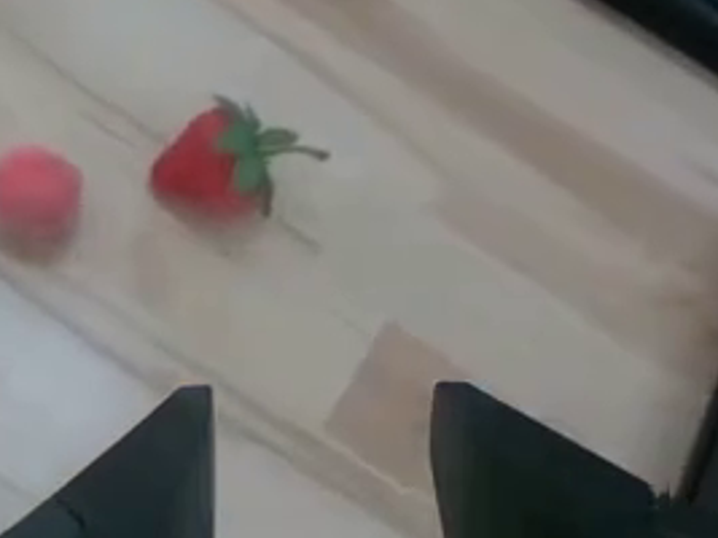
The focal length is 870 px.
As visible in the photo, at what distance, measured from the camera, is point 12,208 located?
0.24 m

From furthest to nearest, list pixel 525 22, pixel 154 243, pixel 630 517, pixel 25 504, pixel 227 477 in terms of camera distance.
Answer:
pixel 525 22 → pixel 154 243 → pixel 227 477 → pixel 25 504 → pixel 630 517

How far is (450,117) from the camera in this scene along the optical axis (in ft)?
1.09

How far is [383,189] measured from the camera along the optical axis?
310 mm

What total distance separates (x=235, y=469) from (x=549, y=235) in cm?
14.4

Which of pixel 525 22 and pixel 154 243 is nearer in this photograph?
pixel 154 243

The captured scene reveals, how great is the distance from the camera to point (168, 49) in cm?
30.6

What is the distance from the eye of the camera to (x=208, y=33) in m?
0.31

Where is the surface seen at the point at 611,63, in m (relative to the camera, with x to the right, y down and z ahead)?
(0.101, -0.083, 0.370)

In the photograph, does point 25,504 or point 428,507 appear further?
point 428,507

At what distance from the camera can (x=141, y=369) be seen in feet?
0.84

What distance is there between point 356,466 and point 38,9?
0.19 meters

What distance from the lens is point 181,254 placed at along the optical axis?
0.907 feet

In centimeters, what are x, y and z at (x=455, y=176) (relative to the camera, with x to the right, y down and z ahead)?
(3.4, -3.3, 32.3)

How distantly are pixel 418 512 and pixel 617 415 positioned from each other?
8.0 centimetres

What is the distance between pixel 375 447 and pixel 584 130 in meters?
0.16

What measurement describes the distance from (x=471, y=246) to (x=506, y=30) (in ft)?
0.33

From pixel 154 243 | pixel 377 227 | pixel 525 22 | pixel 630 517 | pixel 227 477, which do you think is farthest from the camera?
pixel 525 22

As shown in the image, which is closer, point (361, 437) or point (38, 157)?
point (38, 157)

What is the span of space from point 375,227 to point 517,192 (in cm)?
5.9

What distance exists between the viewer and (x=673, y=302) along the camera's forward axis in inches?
12.98

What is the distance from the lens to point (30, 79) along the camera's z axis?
0.932ft

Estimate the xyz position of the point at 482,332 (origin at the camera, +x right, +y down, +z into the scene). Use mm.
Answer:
(40, 21, 300)
